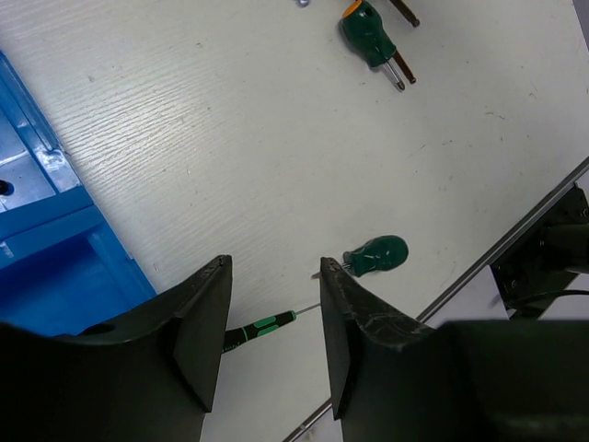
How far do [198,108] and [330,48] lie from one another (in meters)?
0.15

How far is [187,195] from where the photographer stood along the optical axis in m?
0.30

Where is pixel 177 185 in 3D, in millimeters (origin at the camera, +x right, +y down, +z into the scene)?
(-91, -32, 296)

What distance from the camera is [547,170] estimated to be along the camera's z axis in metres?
0.48

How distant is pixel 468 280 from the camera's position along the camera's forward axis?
0.43 m

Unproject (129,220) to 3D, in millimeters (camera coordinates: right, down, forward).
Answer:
(-124, -3, 282)

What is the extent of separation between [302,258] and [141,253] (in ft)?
0.47

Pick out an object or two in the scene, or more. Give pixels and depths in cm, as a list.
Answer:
- slim dark screwdriver (258, 327): 31.8 cm

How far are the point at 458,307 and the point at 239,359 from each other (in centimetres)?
26.3

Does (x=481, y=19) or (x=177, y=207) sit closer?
(x=177, y=207)

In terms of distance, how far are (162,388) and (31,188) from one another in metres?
0.24

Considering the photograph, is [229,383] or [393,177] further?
[393,177]

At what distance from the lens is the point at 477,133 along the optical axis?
0.43 meters

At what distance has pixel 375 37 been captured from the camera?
336 millimetres

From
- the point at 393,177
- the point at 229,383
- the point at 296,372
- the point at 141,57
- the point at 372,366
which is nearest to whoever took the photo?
the point at 372,366

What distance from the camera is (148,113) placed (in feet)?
0.94

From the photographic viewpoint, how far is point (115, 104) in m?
0.28

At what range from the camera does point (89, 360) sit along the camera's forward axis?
0.05 metres
